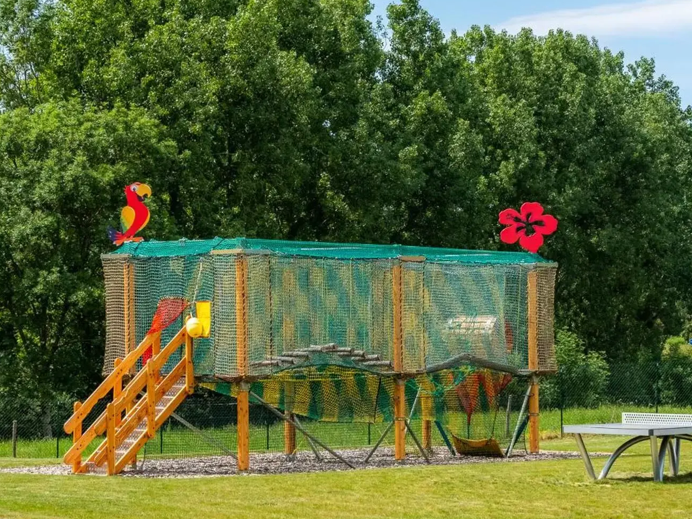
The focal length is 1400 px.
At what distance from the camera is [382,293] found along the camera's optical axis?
27.8 meters

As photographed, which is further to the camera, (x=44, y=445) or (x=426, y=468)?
(x=44, y=445)

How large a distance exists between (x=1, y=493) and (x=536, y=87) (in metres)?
42.2

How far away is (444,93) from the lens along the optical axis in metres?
54.0

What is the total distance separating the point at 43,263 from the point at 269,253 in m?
14.9

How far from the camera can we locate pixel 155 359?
2549 centimetres

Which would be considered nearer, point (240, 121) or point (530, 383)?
point (530, 383)

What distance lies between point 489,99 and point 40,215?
25253mm

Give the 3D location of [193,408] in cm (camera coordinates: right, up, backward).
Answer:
(-392, -382, -3597)

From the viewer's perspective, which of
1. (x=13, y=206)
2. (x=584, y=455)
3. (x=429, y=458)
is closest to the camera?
(x=584, y=455)

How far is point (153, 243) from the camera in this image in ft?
90.1

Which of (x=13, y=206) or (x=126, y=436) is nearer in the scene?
(x=126, y=436)

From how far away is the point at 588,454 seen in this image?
2715 centimetres

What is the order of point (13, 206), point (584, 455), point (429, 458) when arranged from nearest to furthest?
point (584, 455), point (429, 458), point (13, 206)

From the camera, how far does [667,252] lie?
62.1 m

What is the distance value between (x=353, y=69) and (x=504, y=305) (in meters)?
21.2

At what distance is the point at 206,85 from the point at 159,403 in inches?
751

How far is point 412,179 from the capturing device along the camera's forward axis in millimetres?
48412

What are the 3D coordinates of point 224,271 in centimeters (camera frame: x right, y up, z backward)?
(-223, -22, -2569)

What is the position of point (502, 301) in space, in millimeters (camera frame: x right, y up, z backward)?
(3277, -883, -29523)

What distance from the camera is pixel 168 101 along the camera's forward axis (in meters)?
43.4

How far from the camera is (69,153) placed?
39.7 m

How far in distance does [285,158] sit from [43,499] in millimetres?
25874
